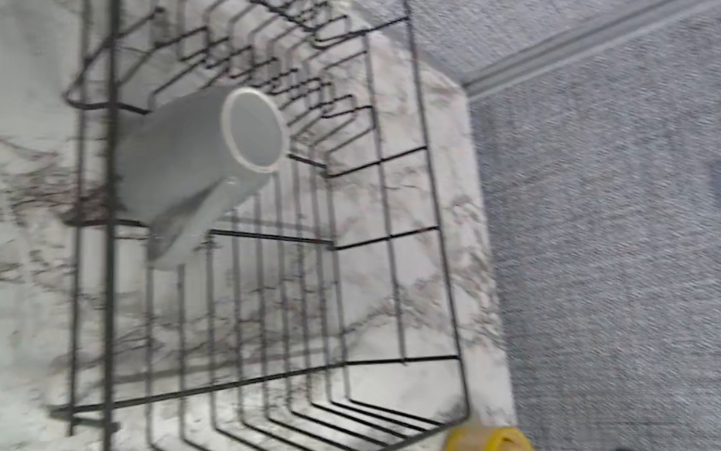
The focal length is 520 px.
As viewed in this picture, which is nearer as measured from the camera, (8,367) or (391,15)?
(8,367)

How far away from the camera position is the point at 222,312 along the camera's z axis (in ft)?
1.388

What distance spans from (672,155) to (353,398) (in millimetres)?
598

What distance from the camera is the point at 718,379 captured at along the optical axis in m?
0.737

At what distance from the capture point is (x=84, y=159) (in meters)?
0.352

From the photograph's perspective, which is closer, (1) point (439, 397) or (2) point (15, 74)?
(2) point (15, 74)

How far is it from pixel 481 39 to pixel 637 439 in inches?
24.06

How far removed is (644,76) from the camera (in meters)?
0.826

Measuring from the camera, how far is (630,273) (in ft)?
2.662

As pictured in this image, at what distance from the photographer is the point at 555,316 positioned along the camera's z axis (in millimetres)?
868

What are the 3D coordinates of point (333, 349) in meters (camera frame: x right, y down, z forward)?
(-0.028, 0.113, 0.525)

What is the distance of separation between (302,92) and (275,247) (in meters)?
0.174

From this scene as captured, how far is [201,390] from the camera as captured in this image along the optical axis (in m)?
0.379

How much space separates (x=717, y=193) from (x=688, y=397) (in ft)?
0.879

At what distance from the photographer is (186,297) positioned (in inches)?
15.61

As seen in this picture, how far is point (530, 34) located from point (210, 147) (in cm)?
72.8

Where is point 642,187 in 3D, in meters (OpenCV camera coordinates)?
(0.427, -0.058, 0.812)

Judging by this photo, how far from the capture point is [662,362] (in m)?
0.776

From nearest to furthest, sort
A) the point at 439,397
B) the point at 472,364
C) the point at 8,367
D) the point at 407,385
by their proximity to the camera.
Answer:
the point at 8,367 < the point at 407,385 < the point at 439,397 < the point at 472,364

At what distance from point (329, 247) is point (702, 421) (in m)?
0.572

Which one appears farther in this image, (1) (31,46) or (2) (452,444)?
(2) (452,444)

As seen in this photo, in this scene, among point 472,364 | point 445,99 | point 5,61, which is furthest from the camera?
point 445,99

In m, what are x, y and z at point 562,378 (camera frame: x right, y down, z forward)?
(0.314, 0.220, 0.851)
